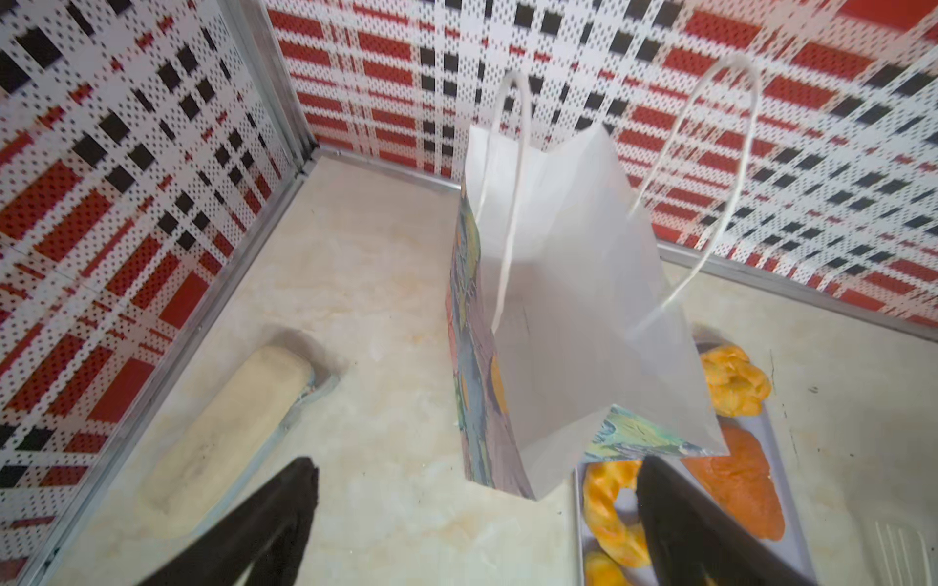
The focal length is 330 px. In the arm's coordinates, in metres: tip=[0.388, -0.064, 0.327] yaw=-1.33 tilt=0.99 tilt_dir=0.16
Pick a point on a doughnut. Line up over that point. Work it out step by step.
Doughnut: at (606, 512)
Where the gripper would land: (440, 490)
Offset right in the image: about 0.175 m
Offset up in the image: about -0.020 m
Image right, in the arm's axes = (cos(yaw), sin(yaw)) = (cos(-1.33), sin(-1.33)) = (0.238, -0.971)
Image up, in the arm's axes = (-sin(yaw), cos(yaw)) = (0.971, 0.238)
Move = offset right * image right + offset up * image up = 0.175 * (0.238, -0.971) + (-0.020) * (0.971, 0.238) = (0.022, -0.175) m
Target = tip + move = (0.388, -0.064) + (0.022, -0.175) = (0.410, -0.239) m
Length of the move = sqrt(0.022^2 + (-0.175)^2) = 0.176 m
Lined up already (within 0.02 m)? 0.176 >= 0.02, so no
